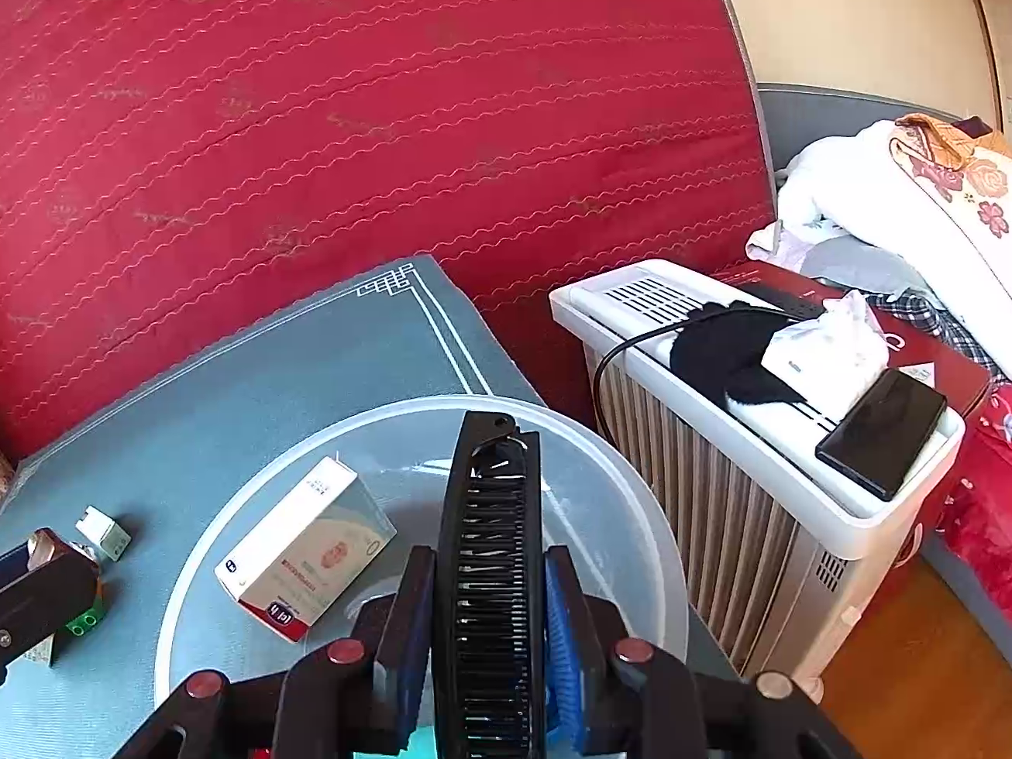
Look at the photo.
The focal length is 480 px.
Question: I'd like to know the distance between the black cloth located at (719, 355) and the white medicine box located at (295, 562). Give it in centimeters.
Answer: 40.5 cm

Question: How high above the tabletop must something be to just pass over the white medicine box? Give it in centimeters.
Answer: 5.4 cm

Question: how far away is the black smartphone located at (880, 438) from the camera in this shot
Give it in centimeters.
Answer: 28.2 cm

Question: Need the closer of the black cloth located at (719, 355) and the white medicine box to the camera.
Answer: The white medicine box

